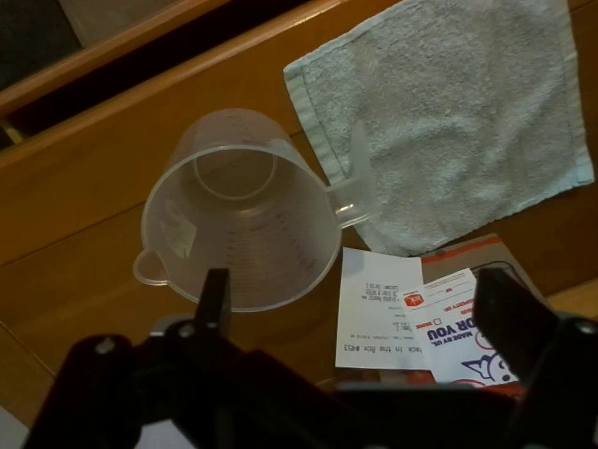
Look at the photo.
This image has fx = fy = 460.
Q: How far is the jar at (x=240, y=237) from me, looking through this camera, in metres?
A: I'd estimate 0.394 m.
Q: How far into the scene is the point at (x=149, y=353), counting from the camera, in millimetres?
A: That's 111 mm.
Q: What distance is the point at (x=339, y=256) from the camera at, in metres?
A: The point at (x=339, y=256) sits about 0.474 m away.
